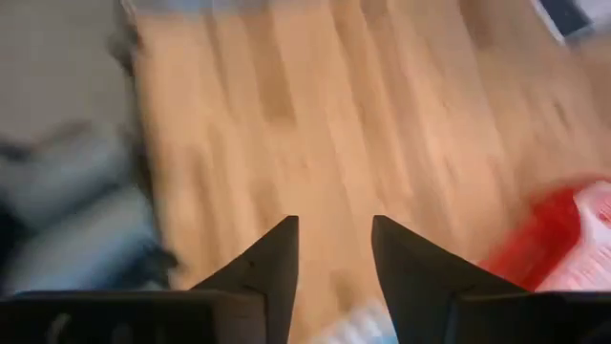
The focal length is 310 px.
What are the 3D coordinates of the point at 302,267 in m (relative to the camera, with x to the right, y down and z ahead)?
(-0.007, 0.128, 0.431)

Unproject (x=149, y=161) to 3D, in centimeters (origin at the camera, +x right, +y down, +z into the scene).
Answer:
(-24.6, -2.0, 48.0)

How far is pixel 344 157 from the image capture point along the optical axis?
43.5 centimetres

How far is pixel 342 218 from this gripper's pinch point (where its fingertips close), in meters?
0.324

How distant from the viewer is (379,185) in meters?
0.424

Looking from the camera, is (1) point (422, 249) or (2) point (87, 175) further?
(2) point (87, 175)

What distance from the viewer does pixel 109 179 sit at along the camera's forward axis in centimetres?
46.0

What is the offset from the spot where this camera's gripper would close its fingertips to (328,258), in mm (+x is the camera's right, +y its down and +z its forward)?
(19, 96, 317)

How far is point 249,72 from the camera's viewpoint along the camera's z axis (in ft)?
1.541

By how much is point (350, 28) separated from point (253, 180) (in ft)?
0.865

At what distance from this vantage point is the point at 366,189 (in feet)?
1.399

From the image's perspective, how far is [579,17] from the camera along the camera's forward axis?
366 mm

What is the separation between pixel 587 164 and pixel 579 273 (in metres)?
0.156

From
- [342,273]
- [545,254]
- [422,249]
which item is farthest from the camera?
[342,273]

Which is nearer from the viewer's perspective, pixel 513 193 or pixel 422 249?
pixel 422 249

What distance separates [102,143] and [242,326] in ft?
1.762

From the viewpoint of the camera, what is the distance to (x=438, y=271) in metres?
0.065

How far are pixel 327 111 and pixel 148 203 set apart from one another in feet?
0.995

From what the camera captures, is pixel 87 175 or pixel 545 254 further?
pixel 87 175

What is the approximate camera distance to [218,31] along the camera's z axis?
0.484 meters

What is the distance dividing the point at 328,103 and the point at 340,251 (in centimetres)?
20.9

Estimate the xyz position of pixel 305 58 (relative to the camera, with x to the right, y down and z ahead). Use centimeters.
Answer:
(-0.2, -17.2, 45.8)

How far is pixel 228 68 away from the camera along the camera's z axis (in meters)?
0.475

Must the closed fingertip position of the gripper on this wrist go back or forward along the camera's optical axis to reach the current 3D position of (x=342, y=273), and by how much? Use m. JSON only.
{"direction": "forward", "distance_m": 0.313}

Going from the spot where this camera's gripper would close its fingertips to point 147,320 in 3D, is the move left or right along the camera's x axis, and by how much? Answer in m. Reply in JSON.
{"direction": "left", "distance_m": 0.029}

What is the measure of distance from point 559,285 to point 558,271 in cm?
1.4

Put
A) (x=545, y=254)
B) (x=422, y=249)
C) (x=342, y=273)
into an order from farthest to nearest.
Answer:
1. (x=342, y=273)
2. (x=545, y=254)
3. (x=422, y=249)
